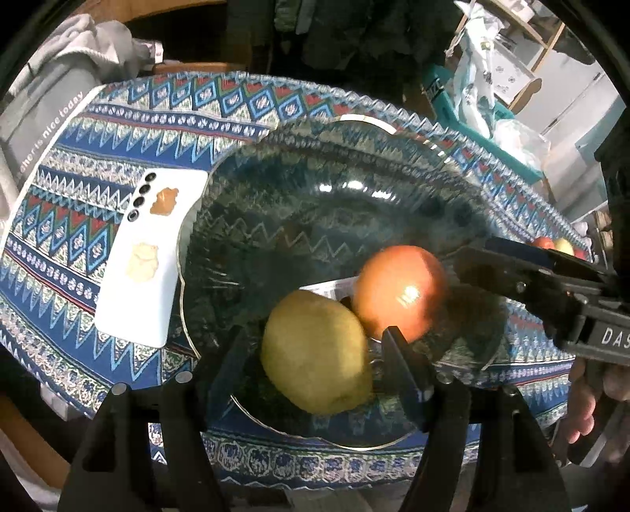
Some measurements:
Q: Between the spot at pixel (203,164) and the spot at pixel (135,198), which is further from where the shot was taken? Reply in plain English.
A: Probably the spot at pixel (203,164).
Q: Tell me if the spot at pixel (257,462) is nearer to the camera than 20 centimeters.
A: Yes
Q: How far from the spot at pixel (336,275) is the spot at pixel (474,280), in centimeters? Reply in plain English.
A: Roughly 10.9 centimeters.
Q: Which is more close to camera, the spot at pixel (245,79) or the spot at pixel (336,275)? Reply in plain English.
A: The spot at pixel (336,275) is closer.
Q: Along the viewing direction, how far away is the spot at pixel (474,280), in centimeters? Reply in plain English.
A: Roughly 9.9 centimeters from the viewpoint.
